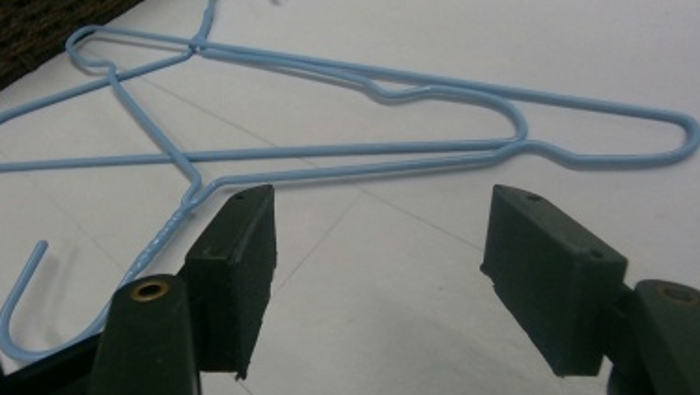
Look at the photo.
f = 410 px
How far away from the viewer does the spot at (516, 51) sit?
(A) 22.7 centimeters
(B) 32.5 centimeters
A
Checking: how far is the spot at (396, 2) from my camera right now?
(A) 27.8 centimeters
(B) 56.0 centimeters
A
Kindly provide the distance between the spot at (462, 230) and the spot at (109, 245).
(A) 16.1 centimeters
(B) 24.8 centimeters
A
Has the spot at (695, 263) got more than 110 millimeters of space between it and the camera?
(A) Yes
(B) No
A
